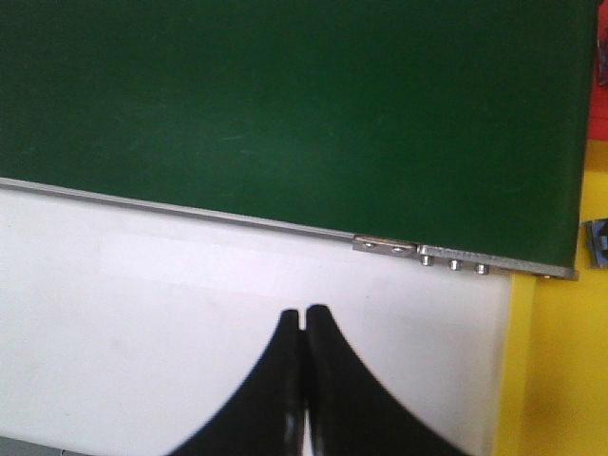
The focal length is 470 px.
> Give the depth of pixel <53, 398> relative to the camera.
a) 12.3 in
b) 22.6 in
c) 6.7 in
a
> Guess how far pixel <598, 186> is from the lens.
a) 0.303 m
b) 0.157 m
a
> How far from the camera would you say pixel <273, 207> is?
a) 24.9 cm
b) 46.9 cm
a
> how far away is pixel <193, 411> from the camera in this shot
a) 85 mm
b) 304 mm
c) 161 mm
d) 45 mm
b
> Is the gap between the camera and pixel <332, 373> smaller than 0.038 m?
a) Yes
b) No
b
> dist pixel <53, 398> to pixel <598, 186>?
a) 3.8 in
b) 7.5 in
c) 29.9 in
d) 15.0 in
d
